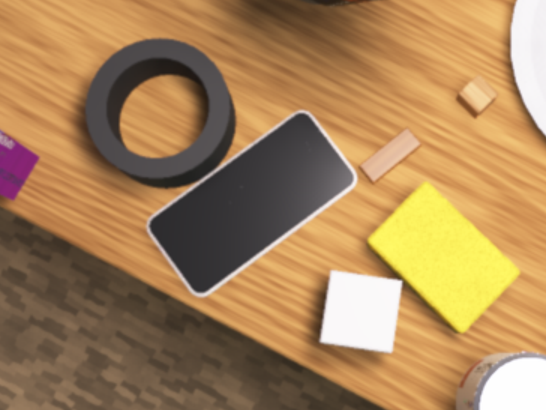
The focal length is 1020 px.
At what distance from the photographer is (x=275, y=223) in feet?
2.568

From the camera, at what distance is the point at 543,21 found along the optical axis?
789 millimetres

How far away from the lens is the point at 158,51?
767mm

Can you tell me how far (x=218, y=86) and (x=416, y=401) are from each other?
279mm

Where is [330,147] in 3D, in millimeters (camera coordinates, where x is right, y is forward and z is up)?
(45, 789, 44)

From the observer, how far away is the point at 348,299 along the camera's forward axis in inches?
28.64

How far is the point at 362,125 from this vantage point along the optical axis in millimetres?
798

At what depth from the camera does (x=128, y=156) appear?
29.78 inches

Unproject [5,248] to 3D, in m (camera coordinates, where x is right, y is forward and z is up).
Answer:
(-0.383, 1.503, -0.062)

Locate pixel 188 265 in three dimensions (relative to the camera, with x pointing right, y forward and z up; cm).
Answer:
(-6.4, 78.2, -4.5)

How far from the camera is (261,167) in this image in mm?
790

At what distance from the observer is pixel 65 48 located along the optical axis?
822 mm

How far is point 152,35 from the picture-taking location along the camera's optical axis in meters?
0.820
